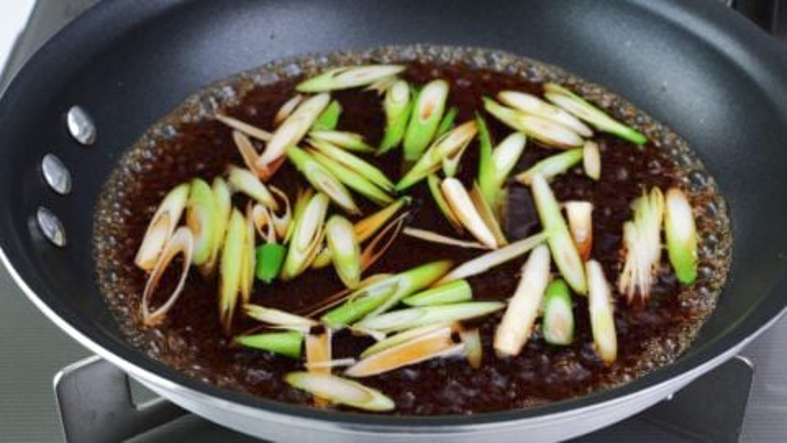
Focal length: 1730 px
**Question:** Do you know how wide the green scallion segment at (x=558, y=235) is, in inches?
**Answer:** 0.3 inches

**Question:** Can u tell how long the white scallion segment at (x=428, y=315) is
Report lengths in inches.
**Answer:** 1.8 inches

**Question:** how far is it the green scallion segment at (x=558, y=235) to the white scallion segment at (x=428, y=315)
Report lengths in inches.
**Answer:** 2.3 inches

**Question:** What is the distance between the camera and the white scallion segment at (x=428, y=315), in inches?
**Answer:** 21.5 inches

